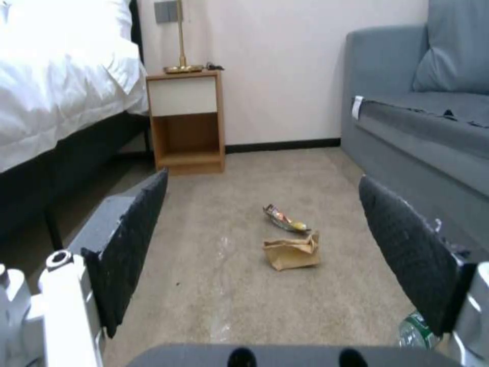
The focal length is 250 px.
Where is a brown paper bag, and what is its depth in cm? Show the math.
Location: (286, 254)
Edges: (267, 256), (317, 248)
Size in pixels = sqrt((317 - 267)**2 + (256 - 248)**2) = 51 px
Actual size ~ 15.9 cm
Distance from the camera = focal length * actual size / size in pixels = 250 * 15.9 / 51 = 77.9 cm
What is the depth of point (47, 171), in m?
0.721
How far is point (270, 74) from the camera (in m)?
1.676
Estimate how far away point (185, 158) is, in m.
1.531
